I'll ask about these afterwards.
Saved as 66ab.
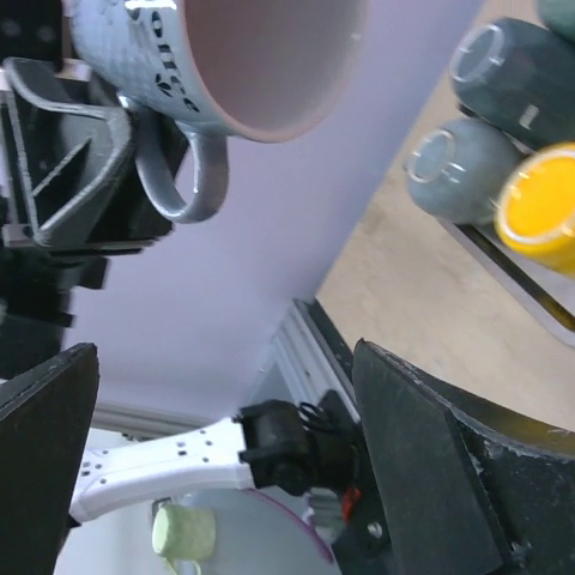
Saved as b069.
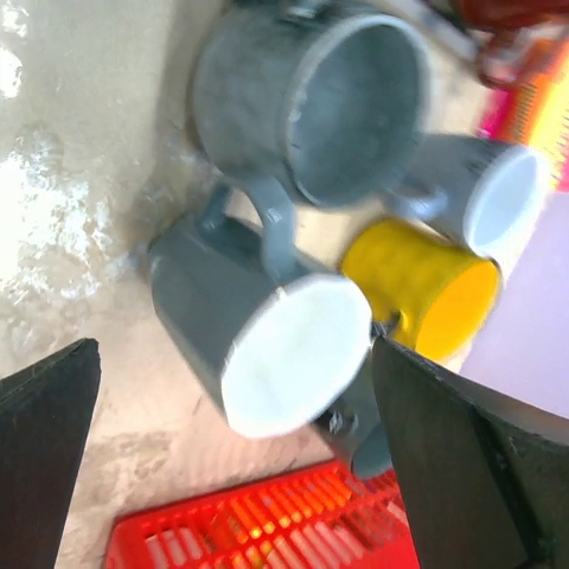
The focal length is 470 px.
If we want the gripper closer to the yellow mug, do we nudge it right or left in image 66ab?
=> right
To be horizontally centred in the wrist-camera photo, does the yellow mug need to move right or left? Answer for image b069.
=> left
